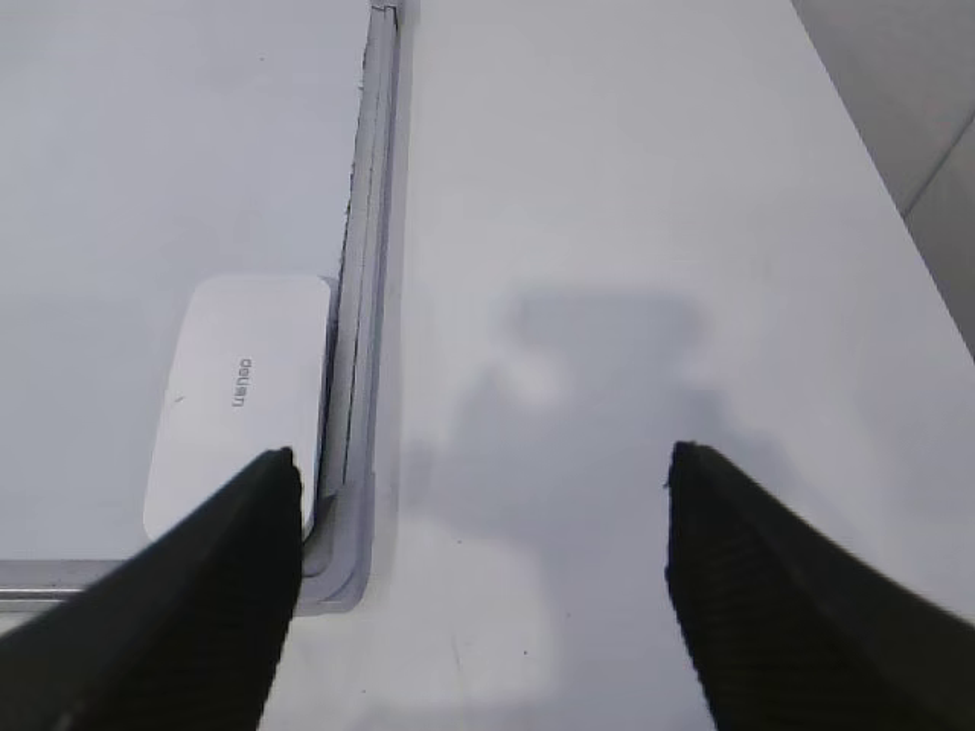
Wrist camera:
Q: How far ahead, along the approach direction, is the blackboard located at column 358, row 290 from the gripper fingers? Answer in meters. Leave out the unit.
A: 0.256
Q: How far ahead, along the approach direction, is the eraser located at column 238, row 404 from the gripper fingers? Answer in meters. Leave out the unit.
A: 0.173
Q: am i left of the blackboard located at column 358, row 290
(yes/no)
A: no
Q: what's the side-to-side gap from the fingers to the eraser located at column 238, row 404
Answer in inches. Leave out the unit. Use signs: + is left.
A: 3.9
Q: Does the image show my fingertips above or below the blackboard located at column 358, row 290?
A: below
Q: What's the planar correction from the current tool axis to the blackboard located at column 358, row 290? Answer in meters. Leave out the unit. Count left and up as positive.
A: (0.059, -0.061)
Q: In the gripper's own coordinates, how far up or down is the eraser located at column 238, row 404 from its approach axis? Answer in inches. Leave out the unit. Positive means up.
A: -3.1
